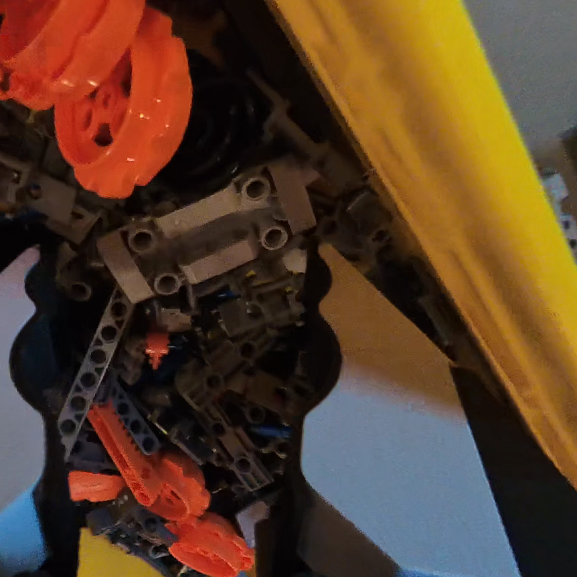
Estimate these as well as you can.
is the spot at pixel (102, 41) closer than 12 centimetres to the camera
Yes.
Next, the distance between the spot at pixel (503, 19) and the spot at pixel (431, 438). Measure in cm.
11.0 centimetres.
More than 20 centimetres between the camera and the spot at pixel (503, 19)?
No.
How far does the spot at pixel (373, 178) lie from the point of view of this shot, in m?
0.146 metres.
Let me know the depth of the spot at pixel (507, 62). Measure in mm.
151 millimetres.
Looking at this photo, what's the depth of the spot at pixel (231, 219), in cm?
14.7 centimetres.
